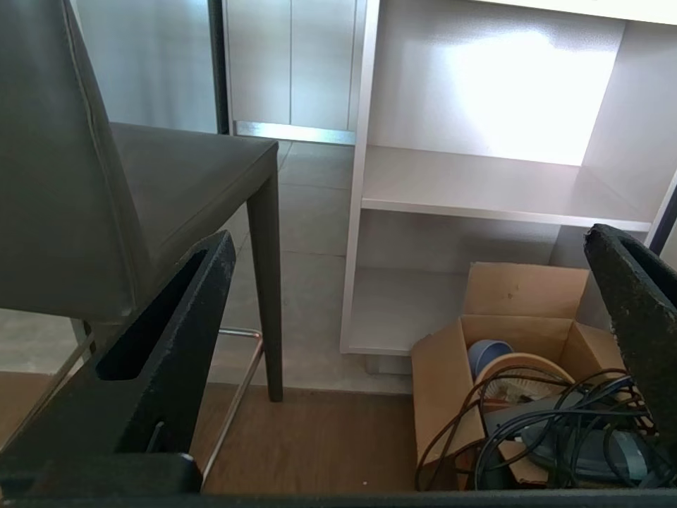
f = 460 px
So how far away from us is the spot at (418, 299) in this picture? I need it in centimetres. Digits only.
110.7
Distance of the spot at (151, 109) from the lens? I need it in centimetres. Digits only.
248.9
Out of the spot at (328, 106) and the spot at (625, 223), which one is the farther away?
spot at (328, 106)
Is the spot at (300, 171) at a shallower depth than the spot at (489, 468)?
no
From where this photo was taken, how far away is the spot at (356, 463)? I need it in centimetres. Digits only.
85.3
